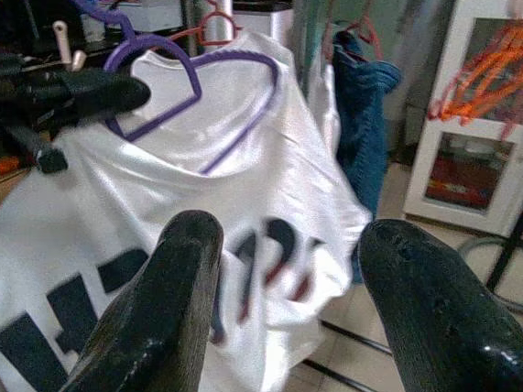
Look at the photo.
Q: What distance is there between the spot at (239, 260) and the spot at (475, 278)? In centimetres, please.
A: 35.1 cm.
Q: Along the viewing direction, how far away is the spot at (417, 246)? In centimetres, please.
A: 7.8 cm.
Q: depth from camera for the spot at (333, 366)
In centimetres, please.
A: 94.0 cm.
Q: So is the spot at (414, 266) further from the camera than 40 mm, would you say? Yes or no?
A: Yes.
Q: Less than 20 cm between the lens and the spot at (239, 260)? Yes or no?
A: No.
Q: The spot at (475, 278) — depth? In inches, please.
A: 2.7 in.
